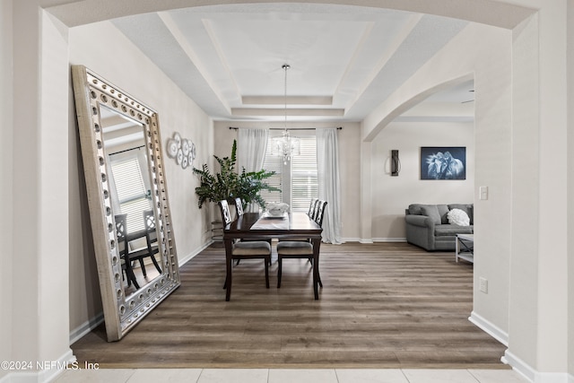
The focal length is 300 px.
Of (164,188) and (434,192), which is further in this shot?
(434,192)

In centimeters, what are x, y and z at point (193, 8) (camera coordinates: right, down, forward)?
(-81, -157, 257)

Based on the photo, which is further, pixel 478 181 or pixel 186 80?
pixel 186 80

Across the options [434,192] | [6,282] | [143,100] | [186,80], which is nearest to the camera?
[6,282]

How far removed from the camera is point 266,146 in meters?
6.48

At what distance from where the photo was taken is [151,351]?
2.13 meters

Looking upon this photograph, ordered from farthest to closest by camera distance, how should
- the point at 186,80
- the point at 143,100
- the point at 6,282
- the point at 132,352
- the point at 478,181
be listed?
the point at 186,80, the point at 143,100, the point at 478,181, the point at 132,352, the point at 6,282

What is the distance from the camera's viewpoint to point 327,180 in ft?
21.0

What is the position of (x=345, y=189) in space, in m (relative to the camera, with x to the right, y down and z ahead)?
(1.27, -0.04, 6.49)

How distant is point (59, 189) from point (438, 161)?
263 inches

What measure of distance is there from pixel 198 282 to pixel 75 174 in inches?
75.0

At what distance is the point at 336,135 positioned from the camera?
6.45 m

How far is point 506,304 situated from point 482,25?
7.38 ft

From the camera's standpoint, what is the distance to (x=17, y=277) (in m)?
1.75

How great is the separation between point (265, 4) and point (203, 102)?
289cm

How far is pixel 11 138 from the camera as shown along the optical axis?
175 cm

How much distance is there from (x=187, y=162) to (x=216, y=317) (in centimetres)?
277

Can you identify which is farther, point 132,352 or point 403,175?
point 403,175

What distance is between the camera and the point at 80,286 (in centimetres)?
233

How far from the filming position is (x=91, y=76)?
7.67ft

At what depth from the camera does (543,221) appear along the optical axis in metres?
1.80

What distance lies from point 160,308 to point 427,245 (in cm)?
457

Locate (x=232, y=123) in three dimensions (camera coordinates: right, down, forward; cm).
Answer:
(-118, -148, 648)
